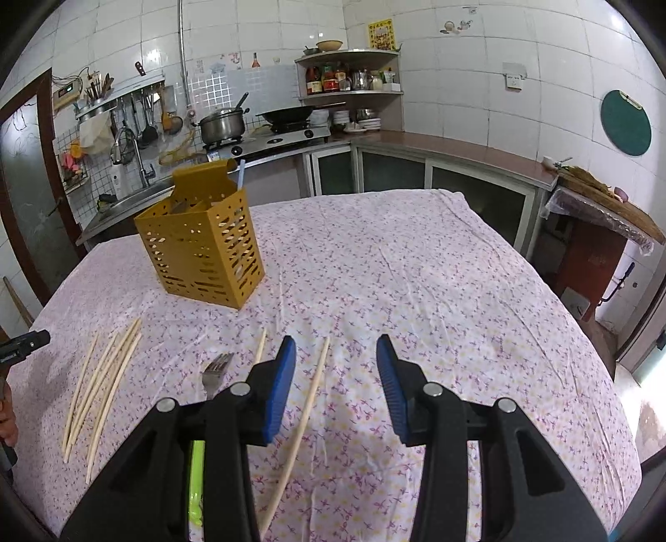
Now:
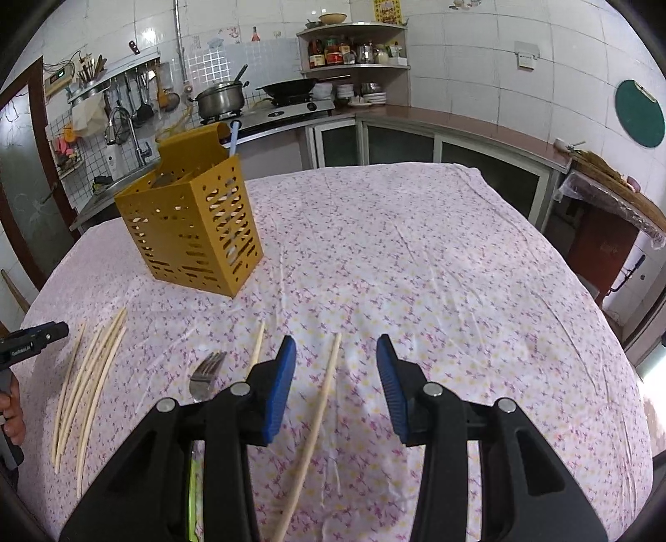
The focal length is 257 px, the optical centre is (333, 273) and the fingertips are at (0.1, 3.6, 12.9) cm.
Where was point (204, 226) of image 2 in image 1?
[217, 248]
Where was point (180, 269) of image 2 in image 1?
[192, 284]
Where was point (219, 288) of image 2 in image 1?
[227, 301]
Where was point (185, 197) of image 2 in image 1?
[202, 223]
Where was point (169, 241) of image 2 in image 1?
[184, 259]
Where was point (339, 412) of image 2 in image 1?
[327, 399]
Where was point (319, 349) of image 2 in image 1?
[311, 350]
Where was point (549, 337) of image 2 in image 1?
[514, 339]
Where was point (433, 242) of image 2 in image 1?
[412, 262]
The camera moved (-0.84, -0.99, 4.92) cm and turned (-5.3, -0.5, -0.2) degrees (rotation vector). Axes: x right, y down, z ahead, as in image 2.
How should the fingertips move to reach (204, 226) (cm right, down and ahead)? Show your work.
Same point in image 1: (217, 248)
Lens distortion: too large to triangulate
Depth by eye: about 20.3 cm
Right of the camera: about -11.4 cm
Down from the camera: about -4.2 cm
Offset = (right, down, depth) - fingertips = (-11.4, -4.2, 20.3) - (0.1, 3.6, 12.9) = (-11.5, -7.8, 7.4) cm
Between the fingers? no
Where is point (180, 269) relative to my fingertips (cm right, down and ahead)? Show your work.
Same point in image 1: (192, 284)
Lens distortion: too large to triangulate
Depth by eye: about 25.8 cm
Right of the camera: about -17.7 cm
Down from the camera: about -0.6 cm
Offset = (right, down, depth) - fingertips = (-17.7, -0.6, 25.8) - (0.1, 3.6, 12.9) = (-17.8, -4.2, 12.9) cm
Between the fingers? no
